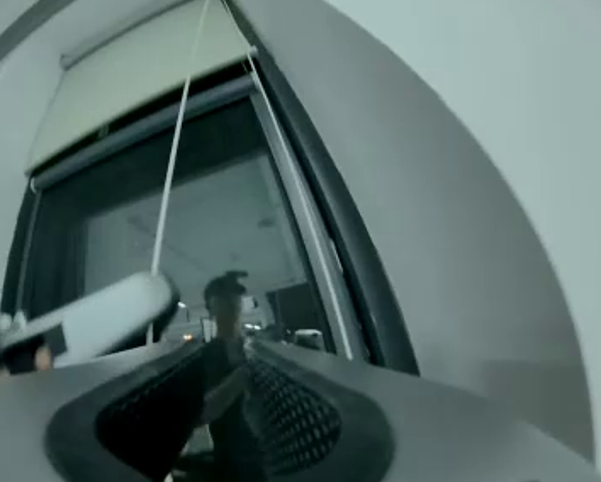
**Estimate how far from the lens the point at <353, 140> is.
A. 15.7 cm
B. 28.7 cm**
B

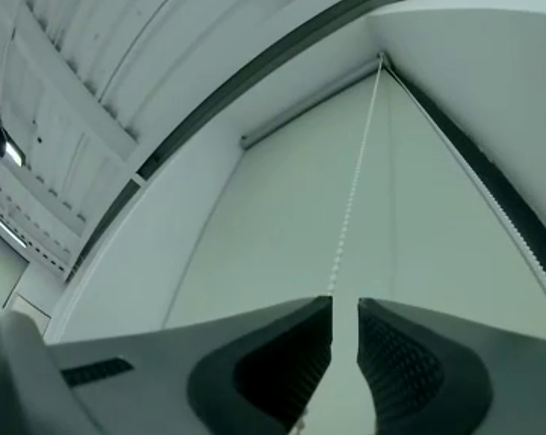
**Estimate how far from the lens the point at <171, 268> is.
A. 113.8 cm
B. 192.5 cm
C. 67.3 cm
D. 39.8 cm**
C

